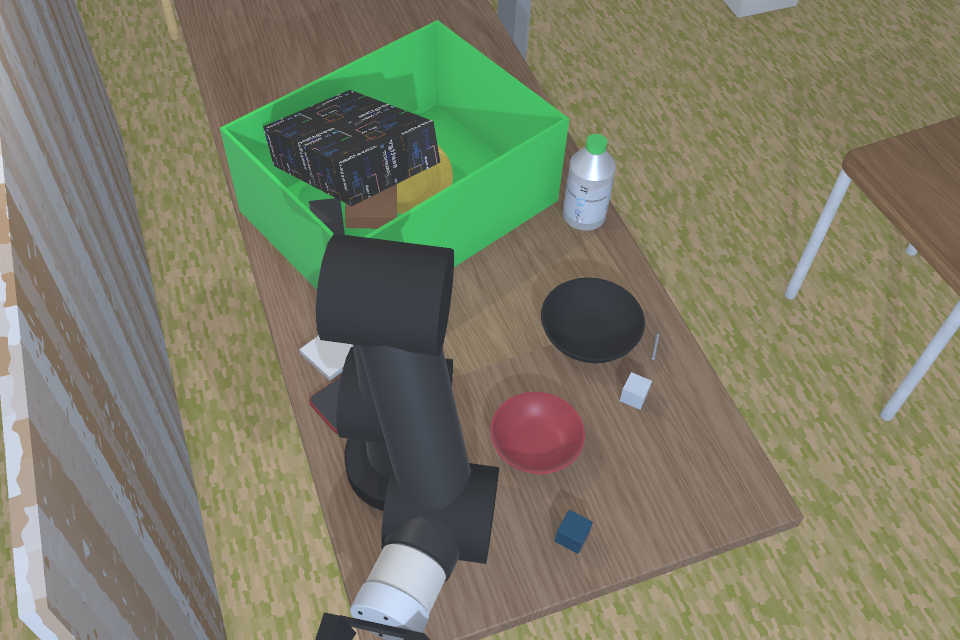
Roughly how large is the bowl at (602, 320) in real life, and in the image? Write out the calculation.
Real size ≈ 14.5 cm
Endpoints: (541, 320), (644, 320)
Size in the image = 644 - 541 = 103 px
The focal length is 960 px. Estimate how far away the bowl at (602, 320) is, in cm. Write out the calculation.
Distance from the camera = focal length · real size / size in the image = 960 · 14.5 / 103 = 135.1 cm
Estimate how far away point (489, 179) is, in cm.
134.7
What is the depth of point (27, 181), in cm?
105.9
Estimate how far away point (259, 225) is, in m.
1.450
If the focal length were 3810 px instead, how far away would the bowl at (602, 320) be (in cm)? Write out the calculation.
Distance from the camera = focal length · real size / size in the image = 3810 · 14.5 / 103 = 536.4 cm
